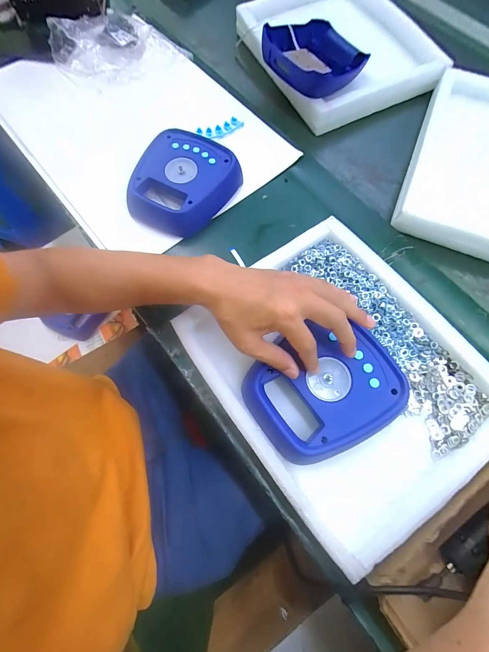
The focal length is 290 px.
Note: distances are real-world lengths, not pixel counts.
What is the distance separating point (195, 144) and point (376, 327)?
1.353 ft

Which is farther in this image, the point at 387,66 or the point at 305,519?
the point at 387,66

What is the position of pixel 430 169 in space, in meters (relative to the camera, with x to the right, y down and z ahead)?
(0.411, -0.344, 0.633)

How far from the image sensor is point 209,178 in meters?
0.46

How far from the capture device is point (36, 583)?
230 mm

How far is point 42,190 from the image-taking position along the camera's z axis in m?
0.90

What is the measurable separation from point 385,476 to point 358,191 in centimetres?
44.7

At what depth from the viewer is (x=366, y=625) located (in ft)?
1.00

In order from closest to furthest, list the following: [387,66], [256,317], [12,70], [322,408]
[256,317], [322,408], [12,70], [387,66]

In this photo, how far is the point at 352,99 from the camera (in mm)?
517

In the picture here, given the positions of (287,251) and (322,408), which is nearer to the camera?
(322,408)

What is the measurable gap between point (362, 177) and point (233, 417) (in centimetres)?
47.8

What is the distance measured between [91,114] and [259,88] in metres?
0.39

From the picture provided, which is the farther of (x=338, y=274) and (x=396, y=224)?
(x=396, y=224)

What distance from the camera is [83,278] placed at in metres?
0.34

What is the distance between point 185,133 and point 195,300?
348 mm

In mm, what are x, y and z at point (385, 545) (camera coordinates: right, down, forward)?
(149, 232, 301)

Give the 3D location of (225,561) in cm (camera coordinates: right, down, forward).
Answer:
(-3.1, 37.0, 44.6)

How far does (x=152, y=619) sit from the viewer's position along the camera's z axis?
976mm

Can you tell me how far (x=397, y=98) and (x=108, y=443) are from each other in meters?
0.80

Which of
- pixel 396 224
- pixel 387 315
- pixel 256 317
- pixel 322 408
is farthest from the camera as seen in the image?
pixel 396 224

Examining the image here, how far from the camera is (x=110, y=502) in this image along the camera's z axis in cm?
37.2

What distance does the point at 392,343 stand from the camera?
38.4cm
